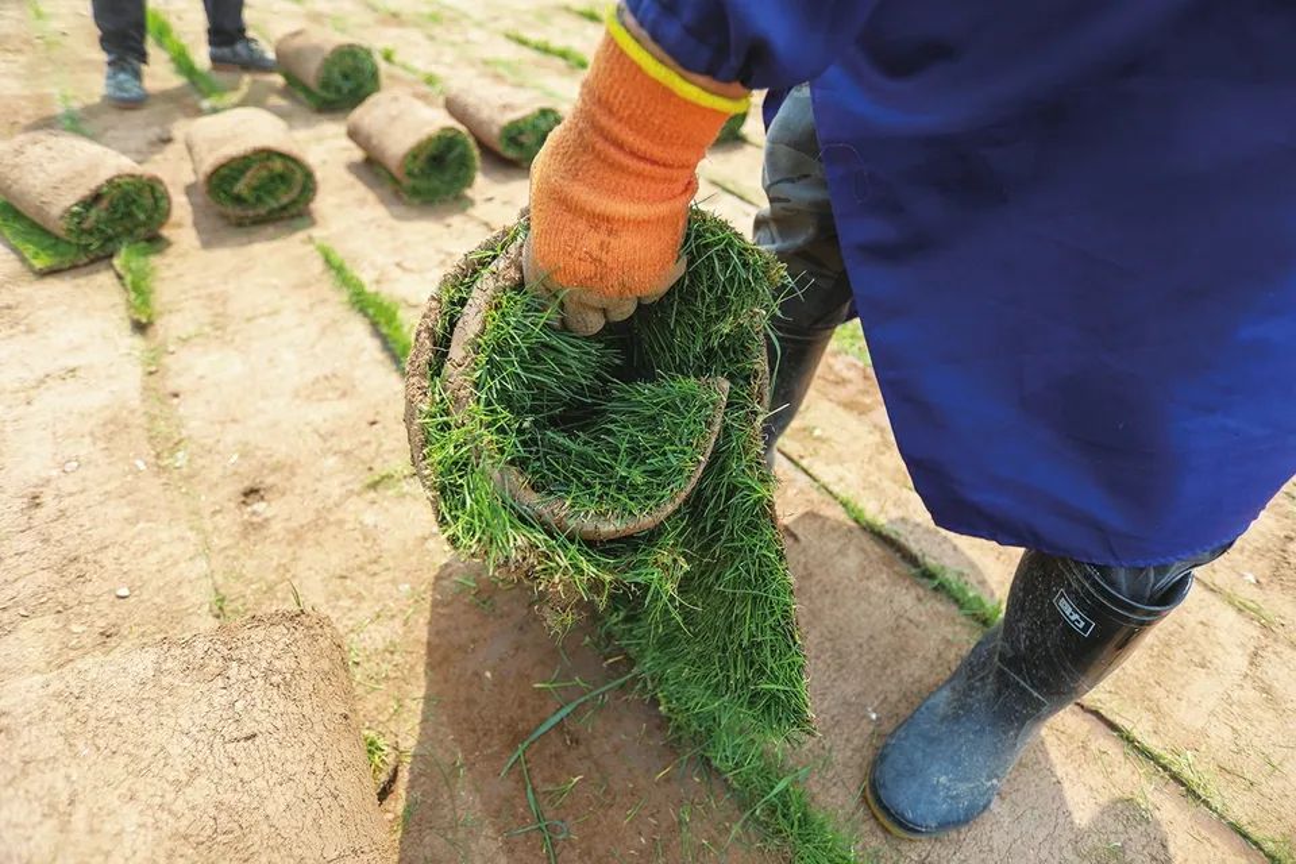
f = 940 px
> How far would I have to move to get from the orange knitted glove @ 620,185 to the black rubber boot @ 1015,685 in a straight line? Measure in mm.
About 543 millimeters.
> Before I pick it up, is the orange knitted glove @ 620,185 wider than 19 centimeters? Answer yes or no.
no
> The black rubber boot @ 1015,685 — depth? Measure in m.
The camera is 0.816 meters from the black rubber boot @ 1015,685.
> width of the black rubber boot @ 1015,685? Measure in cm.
About 8.8 centimeters across.
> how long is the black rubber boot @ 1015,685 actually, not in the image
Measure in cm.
Around 37.8 centimeters long.
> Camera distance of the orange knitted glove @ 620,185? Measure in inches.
Roughly 25.6 inches from the viewpoint.
